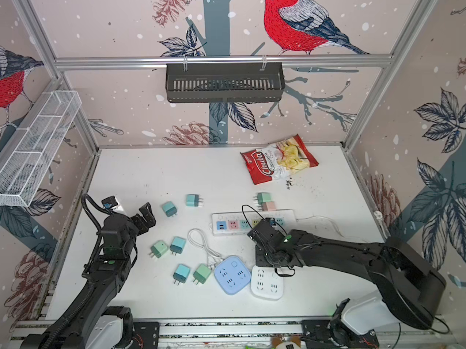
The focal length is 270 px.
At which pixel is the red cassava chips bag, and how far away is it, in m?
(273, 161), 1.122 m
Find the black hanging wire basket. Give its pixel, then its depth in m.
(186, 83), 0.956 m
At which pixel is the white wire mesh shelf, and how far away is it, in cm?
(15, 185), 71.0 cm
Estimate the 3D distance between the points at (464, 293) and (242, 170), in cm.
75.6
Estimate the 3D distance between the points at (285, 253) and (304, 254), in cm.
5.0
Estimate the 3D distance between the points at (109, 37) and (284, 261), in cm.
88.2
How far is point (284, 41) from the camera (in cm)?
92.3
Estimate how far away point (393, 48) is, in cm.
91.5
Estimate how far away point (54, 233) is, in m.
0.980
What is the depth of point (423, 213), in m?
0.818
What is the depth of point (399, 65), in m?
0.935
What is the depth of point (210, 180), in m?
1.100
